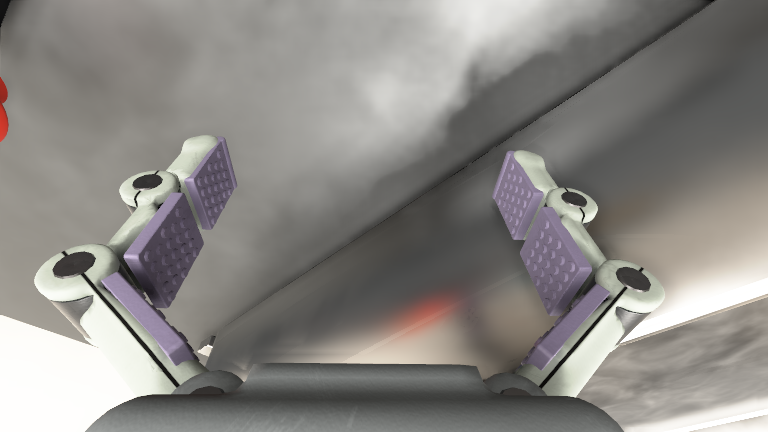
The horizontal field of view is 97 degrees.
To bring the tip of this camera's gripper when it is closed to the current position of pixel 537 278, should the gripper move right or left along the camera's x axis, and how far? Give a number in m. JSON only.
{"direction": "right", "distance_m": 0.055}

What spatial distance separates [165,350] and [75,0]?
0.181 meters

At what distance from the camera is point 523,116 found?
0.197 metres

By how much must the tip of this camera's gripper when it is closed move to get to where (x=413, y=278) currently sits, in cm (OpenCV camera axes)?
(2.2, 5.4, 4.8)

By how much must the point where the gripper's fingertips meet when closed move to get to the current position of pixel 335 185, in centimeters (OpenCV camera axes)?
(-2.6, 0.0, 8.8)

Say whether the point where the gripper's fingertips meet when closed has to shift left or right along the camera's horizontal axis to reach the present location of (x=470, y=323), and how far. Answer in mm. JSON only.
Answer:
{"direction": "right", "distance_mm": 43}

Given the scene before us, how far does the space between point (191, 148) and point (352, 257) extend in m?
0.141

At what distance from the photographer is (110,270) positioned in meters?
0.079

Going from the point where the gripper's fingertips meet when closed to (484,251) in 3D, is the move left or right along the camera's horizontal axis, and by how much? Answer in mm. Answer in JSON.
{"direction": "right", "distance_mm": 54}

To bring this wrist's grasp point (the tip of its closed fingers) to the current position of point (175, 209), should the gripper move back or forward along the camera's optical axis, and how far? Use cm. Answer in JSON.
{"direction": "back", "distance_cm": 4.1}

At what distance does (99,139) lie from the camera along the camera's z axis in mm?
201

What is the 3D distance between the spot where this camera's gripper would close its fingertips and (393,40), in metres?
0.074

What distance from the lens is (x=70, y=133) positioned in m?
0.198

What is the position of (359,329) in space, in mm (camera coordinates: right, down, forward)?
(-14, 63, 193)

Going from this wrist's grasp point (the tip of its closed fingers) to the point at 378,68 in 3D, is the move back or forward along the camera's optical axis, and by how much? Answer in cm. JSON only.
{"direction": "forward", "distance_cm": 4.0}

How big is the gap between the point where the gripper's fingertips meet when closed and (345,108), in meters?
0.069

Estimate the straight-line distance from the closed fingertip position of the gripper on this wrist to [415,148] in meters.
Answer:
0.078

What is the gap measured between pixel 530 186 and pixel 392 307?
0.331 feet

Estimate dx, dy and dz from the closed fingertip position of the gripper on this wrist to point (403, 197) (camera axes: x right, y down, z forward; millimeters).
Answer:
(19, 7, 96)

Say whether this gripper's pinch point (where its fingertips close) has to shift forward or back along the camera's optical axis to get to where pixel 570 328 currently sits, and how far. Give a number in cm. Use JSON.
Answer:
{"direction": "back", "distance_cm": 6.3}
